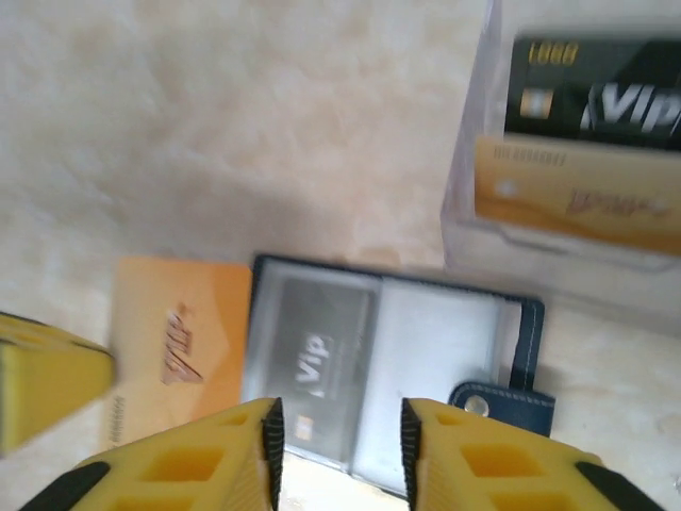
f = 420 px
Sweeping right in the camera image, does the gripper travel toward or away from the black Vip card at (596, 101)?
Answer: toward
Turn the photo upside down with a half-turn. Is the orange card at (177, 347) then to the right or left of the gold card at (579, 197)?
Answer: right
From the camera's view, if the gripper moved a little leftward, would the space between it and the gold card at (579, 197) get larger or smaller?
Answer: larger
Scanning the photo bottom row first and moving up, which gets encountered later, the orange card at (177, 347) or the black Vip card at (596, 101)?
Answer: the black Vip card
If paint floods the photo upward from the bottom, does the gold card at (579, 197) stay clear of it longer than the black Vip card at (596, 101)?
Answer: no
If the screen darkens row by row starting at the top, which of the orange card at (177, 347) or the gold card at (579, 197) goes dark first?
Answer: the gold card
